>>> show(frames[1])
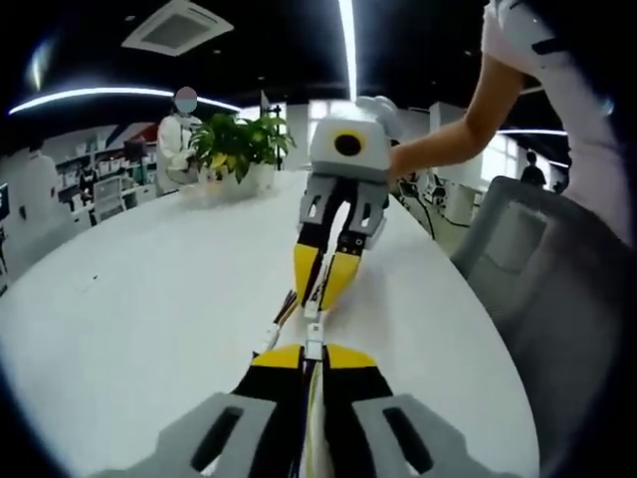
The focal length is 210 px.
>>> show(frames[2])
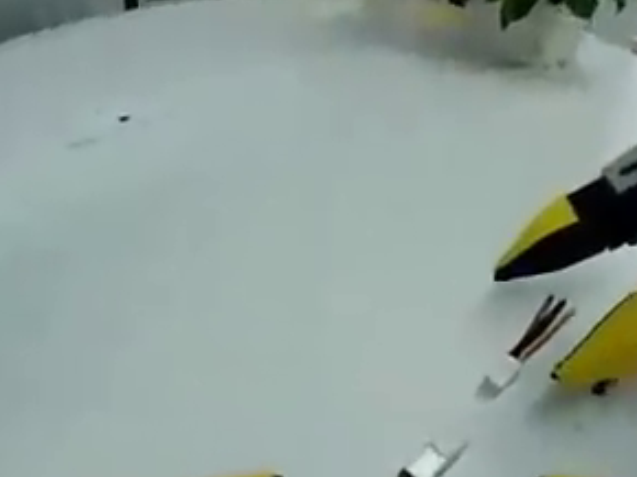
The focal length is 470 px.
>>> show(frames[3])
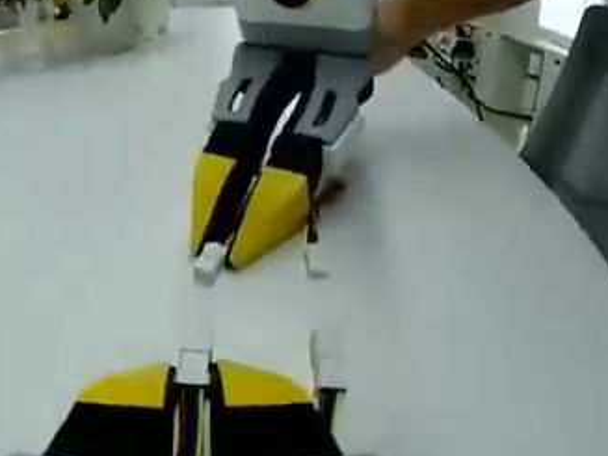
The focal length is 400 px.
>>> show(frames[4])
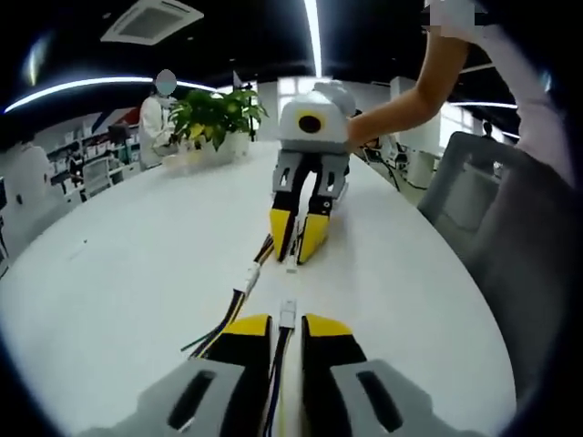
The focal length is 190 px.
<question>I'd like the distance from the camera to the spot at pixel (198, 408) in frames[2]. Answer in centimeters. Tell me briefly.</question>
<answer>Maybe 16.2 centimeters.</answer>
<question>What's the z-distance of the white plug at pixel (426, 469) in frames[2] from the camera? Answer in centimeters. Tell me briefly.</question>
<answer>Looks like 14.6 centimeters.</answer>
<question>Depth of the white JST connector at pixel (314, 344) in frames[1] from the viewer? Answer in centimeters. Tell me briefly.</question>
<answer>Maybe 12.2 centimeters.</answer>
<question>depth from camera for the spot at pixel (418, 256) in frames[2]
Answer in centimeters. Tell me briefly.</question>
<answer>I'd estimate 24.5 centimeters.</answer>
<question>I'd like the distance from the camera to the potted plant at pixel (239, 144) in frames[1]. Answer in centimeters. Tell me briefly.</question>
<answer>The depth is 58.5 centimeters.</answer>
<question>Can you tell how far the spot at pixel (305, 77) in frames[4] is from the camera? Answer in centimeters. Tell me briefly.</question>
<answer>Approximately 458.2 centimeters.</answer>
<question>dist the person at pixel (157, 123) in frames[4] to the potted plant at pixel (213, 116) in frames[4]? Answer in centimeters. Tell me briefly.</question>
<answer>My estimate is 101.7 centimeters.</answer>
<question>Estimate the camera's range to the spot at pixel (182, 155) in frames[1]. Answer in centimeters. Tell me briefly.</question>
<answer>Estimated at 107.7 centimeters.</answer>
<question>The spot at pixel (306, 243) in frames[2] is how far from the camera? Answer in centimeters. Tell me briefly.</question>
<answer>Approximately 24.7 centimeters.</answer>
